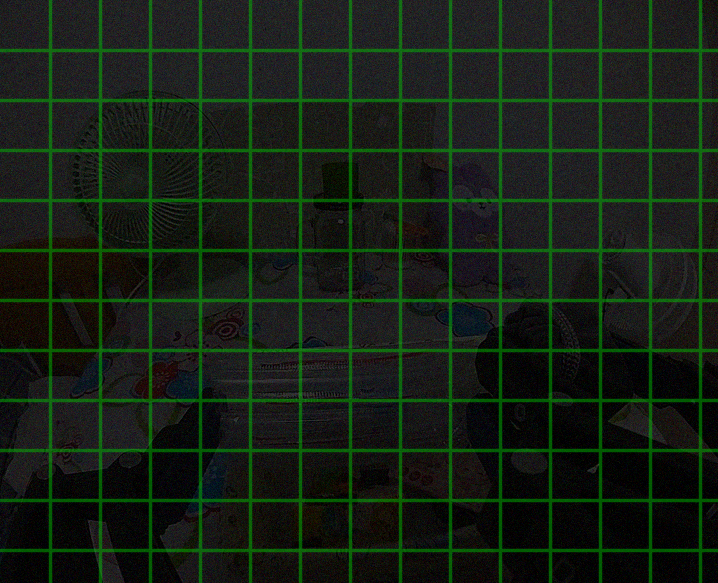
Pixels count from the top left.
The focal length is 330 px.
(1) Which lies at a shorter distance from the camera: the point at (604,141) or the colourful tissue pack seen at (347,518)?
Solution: colourful tissue pack seen at (347,518)
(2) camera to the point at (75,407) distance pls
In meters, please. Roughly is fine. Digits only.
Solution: 0.27
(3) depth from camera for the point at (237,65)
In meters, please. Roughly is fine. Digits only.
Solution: 0.43
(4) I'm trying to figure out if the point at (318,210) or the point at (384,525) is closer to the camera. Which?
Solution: point at (384,525)
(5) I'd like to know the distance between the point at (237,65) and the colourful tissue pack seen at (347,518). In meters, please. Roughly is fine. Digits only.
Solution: 0.61
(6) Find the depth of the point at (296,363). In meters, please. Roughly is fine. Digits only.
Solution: 0.11
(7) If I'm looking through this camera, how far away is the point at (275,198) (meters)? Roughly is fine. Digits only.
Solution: 0.56
